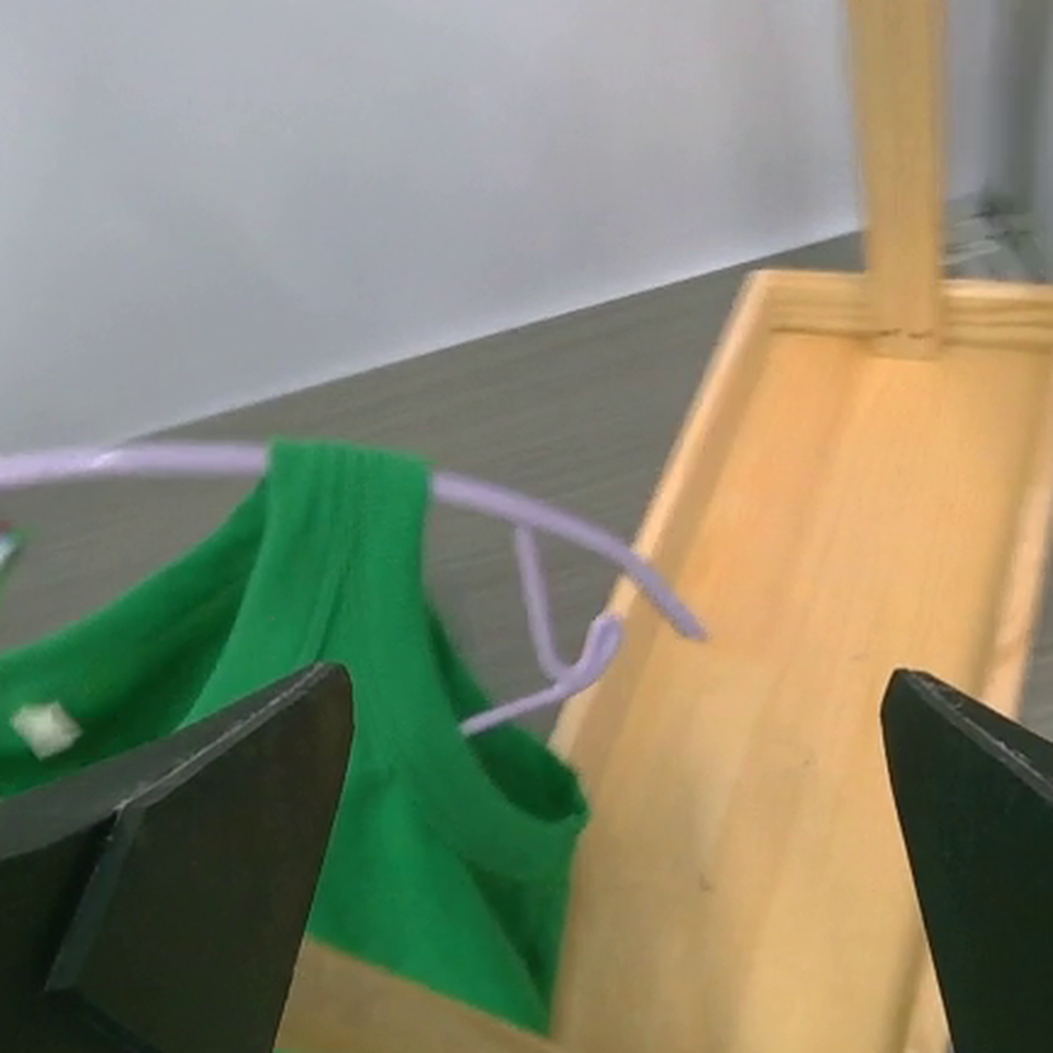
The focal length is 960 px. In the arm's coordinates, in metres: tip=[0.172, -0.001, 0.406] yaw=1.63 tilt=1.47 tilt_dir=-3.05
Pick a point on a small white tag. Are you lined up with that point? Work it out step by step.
Small white tag: pixel (44, 725)
Spot straight below the gripper: (874, 1045)
Error right in the picture ≈ -0.193 m
Error up in the picture ≈ 0.046 m
Picture right, in the arm's axes = (cos(yaw), sin(yaw)) = (cos(1.63), sin(1.63)) = (-0.059, 0.998)
Picture up, in the arm's axes = (-sin(yaw), cos(yaw)) = (-0.998, -0.059)
Move = error right · picture right + error up · picture up = -0.193 · (-0.059, 0.998) + 0.046 · (-0.998, -0.059) = (-0.035, -0.195) m
Target = tip + move = (0.172, -0.001) + (-0.035, -0.195) = (0.137, -0.196) m
Distance to move = √((-0.035)² + (-0.195)²) = 0.198 m
Lined up (within 0.02 m)? 0.198 ≥ 0.02, so no
